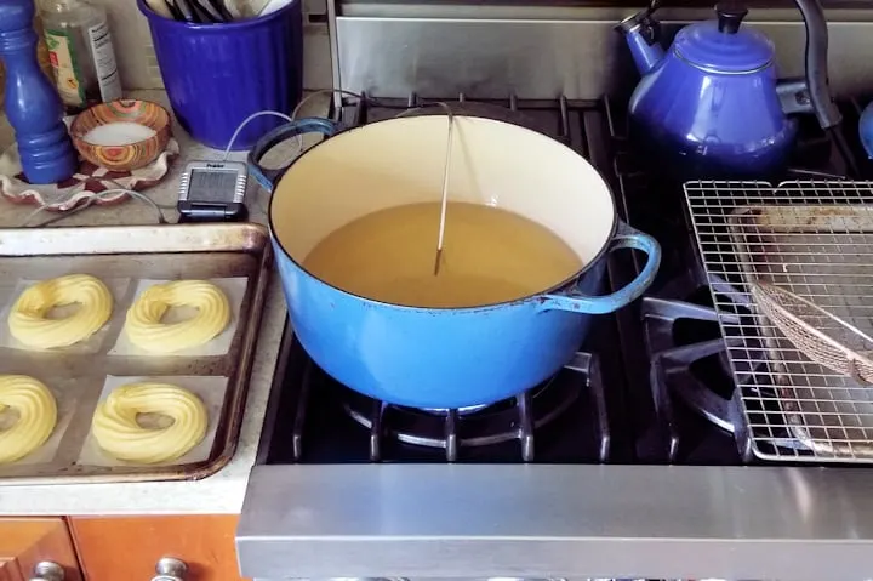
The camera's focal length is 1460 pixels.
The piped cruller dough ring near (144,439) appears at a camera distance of 110.8cm.
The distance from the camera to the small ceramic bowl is 142.4cm.
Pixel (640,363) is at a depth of 117.7cm.
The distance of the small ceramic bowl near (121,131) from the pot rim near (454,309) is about 54.6cm.
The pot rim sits 101.5cm from the camera.
